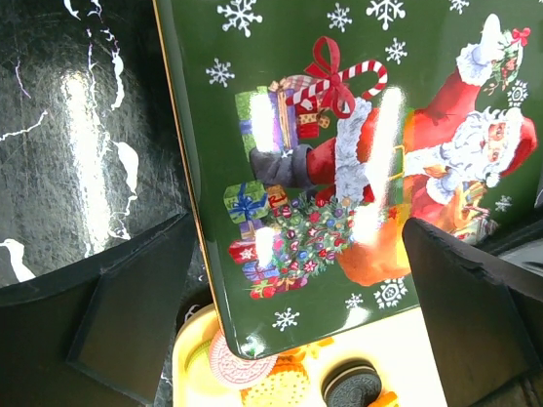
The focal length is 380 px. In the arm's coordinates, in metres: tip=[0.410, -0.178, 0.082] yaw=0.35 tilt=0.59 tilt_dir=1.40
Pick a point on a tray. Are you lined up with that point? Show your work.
Tray: at (365, 85)
Where the gripper would land: (298, 224)
Offset right in the image ≈ 0.024 m
Offset up in the image ≈ 0.054 m
Image right, in the arm's axes = (cos(yaw), sin(yaw)) = (cos(0.35), sin(0.35)) = (0.939, 0.343)
Image up, in the arm's axes = (-sin(yaw), cos(yaw)) = (-0.343, 0.939)
Move = offset right × image right + offset up × image up = 0.024 × (0.939, 0.343) + 0.054 × (-0.343, 0.939) = (0.004, 0.059) m
Goal = tip + move = (0.410, -0.178) + (0.004, 0.059) = (0.414, -0.119) m
Distance to move = √(0.004² + 0.059²) = 0.059 m
Lined up (within 0.02 m)? 0.059 ≥ 0.02, so no
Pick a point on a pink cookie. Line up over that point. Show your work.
Pink cookie: at (237, 373)
Where the gripper would land: (298, 224)
Offset right in the image ≈ -0.022 m
Offset up in the image ≈ -0.125 m
Image right, in the arm's axes = (cos(yaw), sin(yaw)) = (cos(0.35), sin(0.35)) = (0.939, 0.343)
Image up, in the arm's axes = (-sin(yaw), cos(yaw)) = (-0.343, 0.939)
Move = offset right × image right + offset up × image up = -0.022 × (0.939, 0.343) + (-0.125) × (-0.343, 0.939) = (0.022, -0.125) m
Goal = tip + move = (0.410, -0.178) + (0.022, -0.125) = (0.432, -0.303) m
Distance to move = √(0.022² + (-0.125)²) = 0.127 m
Already lined up (within 0.02 m)? 0.127 ≥ 0.02, so no
